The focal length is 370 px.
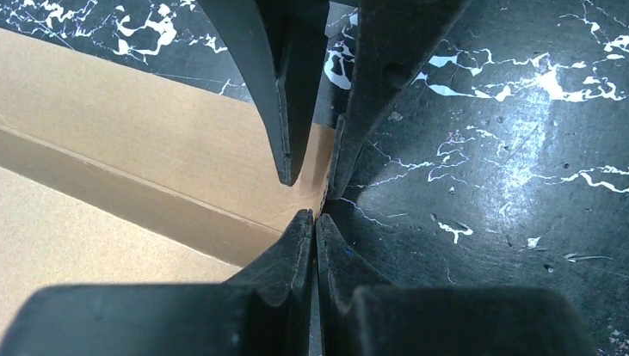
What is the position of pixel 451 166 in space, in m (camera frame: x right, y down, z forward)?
(0.066, -0.006, 0.179)

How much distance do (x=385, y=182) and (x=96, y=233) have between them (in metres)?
0.13

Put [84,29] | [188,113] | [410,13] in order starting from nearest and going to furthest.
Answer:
[410,13]
[188,113]
[84,29]

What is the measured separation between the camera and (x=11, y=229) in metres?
0.16

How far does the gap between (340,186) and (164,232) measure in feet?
0.23

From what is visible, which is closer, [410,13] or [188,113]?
[410,13]

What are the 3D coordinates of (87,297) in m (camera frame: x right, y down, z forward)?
(-0.020, 0.011, 0.033)

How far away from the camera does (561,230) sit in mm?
167

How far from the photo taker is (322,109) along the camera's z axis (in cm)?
19.4

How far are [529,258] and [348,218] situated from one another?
3.41 inches

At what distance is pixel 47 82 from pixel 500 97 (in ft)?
0.87

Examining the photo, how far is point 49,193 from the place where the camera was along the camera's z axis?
156 mm

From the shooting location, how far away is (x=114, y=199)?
17.0 cm

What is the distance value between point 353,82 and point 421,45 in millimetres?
26

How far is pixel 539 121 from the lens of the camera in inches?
6.70

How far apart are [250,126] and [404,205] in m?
0.09

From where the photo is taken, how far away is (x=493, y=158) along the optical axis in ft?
0.57

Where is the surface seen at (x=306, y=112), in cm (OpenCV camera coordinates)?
(-0.3, -2.8, 15.6)

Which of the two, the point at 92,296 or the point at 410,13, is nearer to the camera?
the point at 92,296

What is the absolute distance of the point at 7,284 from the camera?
0.526 ft

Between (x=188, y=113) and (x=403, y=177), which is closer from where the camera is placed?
(x=403, y=177)

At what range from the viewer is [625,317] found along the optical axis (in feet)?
0.53

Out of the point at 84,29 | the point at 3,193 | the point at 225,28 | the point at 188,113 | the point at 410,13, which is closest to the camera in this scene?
the point at 410,13
